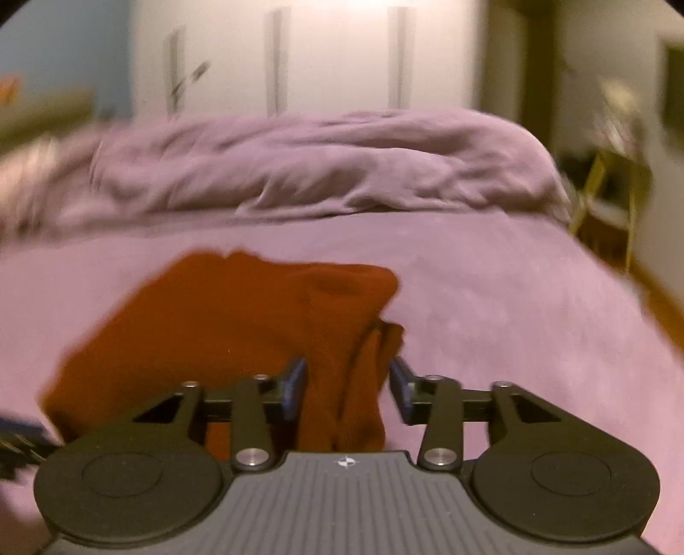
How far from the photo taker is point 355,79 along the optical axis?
1.75 metres

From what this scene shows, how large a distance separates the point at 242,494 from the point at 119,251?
54.6 centimetres

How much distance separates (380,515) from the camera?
42 mm

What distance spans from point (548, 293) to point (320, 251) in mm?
296

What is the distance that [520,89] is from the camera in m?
2.72

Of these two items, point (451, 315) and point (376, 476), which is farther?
point (451, 315)

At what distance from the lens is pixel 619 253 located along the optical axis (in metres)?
1.52

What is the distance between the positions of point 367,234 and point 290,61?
193.8 cm

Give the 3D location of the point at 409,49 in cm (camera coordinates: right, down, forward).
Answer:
(40.2, -152.7, 157.9)

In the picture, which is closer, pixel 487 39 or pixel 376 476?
pixel 376 476

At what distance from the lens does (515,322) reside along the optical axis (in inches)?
11.49

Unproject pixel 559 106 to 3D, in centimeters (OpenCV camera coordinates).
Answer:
(193.0, -165.4, 204.7)

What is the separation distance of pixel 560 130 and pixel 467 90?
1213mm

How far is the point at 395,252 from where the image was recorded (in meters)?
0.41

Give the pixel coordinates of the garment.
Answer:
(222,325)

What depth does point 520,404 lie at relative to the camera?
0.255 ft

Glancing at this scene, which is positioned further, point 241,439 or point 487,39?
point 487,39

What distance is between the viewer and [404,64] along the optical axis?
64.73 inches
